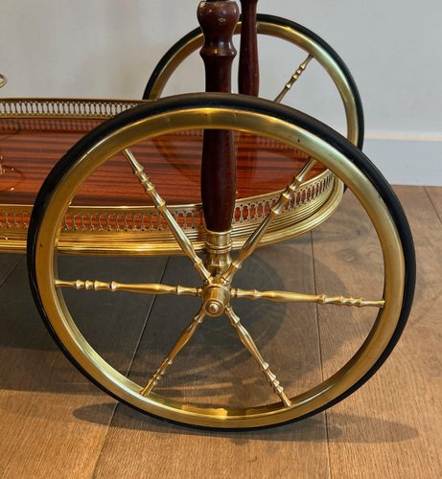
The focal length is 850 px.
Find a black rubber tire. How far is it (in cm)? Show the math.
Pixel: (248, 107)
Edge pixels: (50, 173), (409, 231)
Apparent span = sqrt((409 - 50)^2 + (231 - 173)^2) = 364 px
True span ≈ 27.0 cm
Depth = focal length * true span / apparent span = 850 * 27.0 / 364 = 63.0 cm
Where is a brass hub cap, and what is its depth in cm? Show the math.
Pixel: (216, 299)
Edge pixels: (212, 316), (219, 284)
Apparent span = sqrt((219 - 212)^2 + (316 - 284)^2) = 33 px
True span ≈ 2.7 cm
Depth = focal length * true span / apparent span = 850 * 2.7 / 33 = 69.5 cm
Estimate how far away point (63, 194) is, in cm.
65.3
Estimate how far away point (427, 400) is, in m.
0.792
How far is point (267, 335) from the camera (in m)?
0.877
